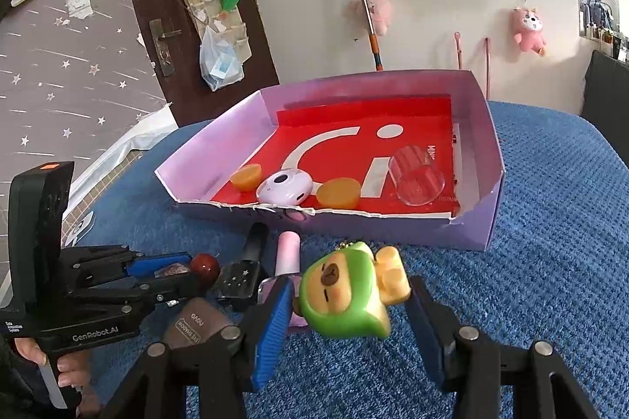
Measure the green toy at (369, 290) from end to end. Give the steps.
True size ≈ 4.5 cm
Opposite edges: (299, 290), (410, 290)
Size in pixels = 410 - 299 = 111 px
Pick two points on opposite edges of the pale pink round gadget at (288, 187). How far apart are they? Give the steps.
True size ≈ 5.0 cm
Opposite edges: (259, 187), (312, 187)
Size in pixels = 312 - 259 = 53 px
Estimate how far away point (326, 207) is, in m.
0.21
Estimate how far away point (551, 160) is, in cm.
22.4
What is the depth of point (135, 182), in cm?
42.0
